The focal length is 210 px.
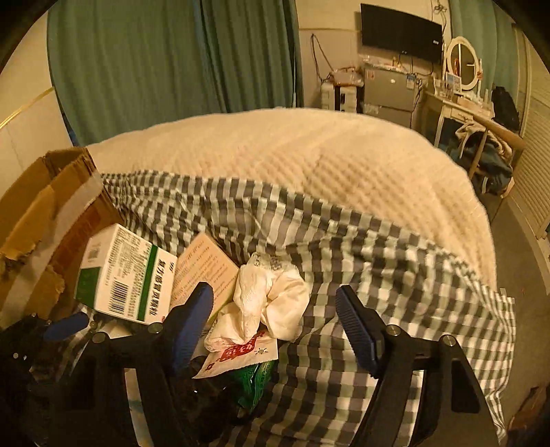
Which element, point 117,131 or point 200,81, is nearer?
point 117,131

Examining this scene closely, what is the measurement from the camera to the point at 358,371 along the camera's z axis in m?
0.115

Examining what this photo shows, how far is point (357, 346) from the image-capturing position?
0.234 feet

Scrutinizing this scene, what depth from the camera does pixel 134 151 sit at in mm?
340

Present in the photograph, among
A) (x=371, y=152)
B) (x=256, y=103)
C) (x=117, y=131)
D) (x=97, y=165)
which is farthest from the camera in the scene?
(x=256, y=103)

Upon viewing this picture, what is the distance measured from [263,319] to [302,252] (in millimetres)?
65

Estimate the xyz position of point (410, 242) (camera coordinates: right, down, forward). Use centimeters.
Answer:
(11.2, 1.0, 14.9)

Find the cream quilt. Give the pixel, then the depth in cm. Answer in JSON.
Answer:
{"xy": [292, 161], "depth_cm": 23.6}

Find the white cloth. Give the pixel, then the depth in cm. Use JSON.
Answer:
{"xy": [271, 303], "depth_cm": 15.0}

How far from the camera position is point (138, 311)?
14.6 centimetres

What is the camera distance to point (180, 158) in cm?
27.7

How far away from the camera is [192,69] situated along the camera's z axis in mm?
1437

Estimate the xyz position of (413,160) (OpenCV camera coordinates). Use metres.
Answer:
(0.156, -0.079, 0.194)

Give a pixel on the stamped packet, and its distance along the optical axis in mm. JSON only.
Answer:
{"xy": [240, 354], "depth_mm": 128}

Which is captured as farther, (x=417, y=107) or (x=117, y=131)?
(x=417, y=107)

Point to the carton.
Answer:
(45, 213)

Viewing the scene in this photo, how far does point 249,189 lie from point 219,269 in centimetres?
8.7

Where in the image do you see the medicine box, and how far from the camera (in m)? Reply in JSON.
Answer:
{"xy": [124, 275], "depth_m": 0.141}

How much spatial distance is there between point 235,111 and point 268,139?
6.982ft

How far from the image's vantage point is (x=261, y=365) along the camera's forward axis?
0.443 feet

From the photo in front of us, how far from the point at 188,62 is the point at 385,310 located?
85.64 inches

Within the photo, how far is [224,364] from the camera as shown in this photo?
12.2 cm
